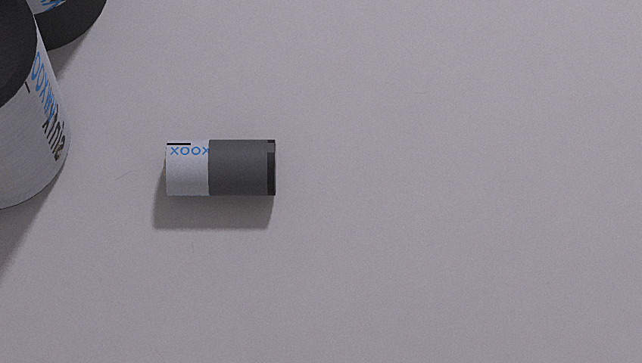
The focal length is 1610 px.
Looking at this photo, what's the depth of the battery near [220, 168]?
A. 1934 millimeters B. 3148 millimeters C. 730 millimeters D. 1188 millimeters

C

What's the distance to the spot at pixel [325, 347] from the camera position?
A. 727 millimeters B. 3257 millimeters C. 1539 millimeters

A

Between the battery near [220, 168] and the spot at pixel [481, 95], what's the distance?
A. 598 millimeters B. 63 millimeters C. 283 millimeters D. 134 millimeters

D

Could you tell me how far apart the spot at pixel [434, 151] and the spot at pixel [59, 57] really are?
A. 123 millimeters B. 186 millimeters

B

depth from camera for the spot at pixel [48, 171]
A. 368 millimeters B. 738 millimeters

B

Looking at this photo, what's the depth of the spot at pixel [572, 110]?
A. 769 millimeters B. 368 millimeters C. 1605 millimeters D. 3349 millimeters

A

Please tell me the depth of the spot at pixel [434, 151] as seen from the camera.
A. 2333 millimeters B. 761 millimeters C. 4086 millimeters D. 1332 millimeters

B

